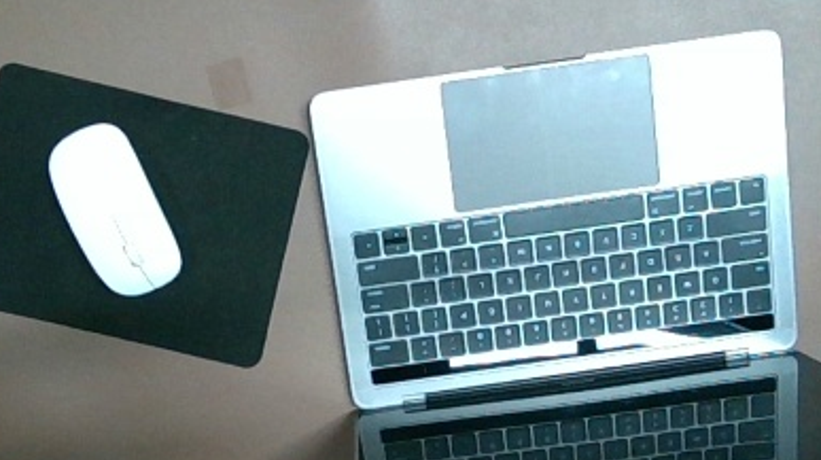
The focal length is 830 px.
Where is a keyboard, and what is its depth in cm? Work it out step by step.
Pixel: (673, 255)
Edge pixels: (363, 307), (769, 243)
Span in the image = sqrt((769 - 363)^2 + (307 - 243)^2) = 411 px
Real span: about 27.1 cm
Distance = focal length * real span / span in the image = 830 * 27.1 / 411 = 54.7 cm
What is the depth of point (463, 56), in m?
0.53
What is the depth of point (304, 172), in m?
0.54
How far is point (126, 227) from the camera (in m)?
0.52
